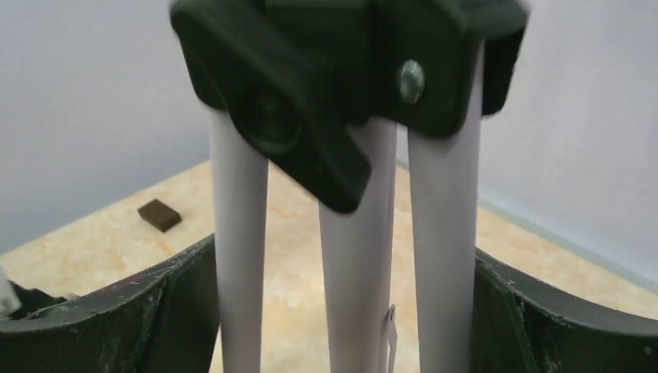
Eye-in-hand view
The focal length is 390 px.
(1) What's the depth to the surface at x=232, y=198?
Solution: 3.7in or so.
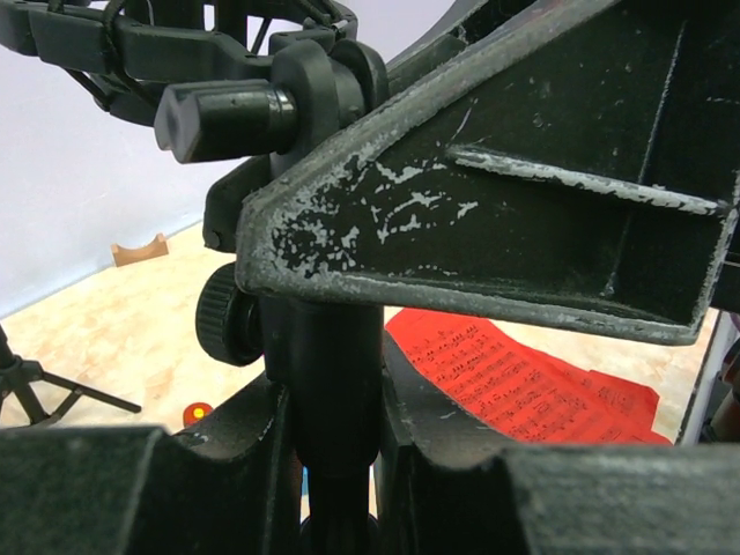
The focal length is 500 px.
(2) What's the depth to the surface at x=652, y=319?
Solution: 3.8in or so.
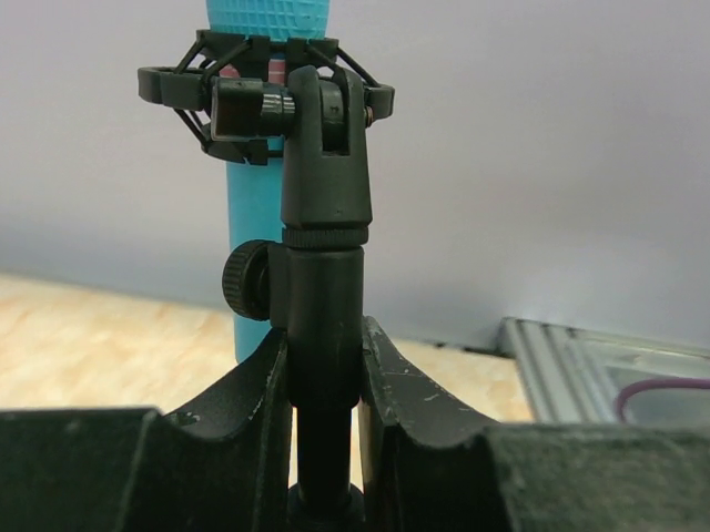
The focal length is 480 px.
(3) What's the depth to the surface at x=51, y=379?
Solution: 15.4in or so.
